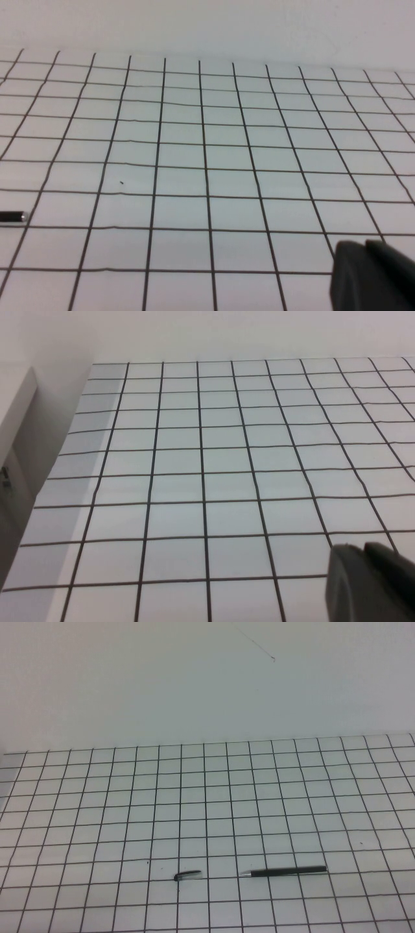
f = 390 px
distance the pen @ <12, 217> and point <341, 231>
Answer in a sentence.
The distance separating the pen @ <12, 217> and point <341, 231> is roughly 31.0 cm.
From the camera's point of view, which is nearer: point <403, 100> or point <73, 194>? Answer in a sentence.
In the comparison between point <403, 100> and point <73, 194>, the closer to the camera is point <73, 194>.
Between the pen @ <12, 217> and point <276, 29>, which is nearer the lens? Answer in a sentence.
In this photo, of point <276, 29> and the pen @ <12, 217>, the one closer to the camera is the pen @ <12, 217>.
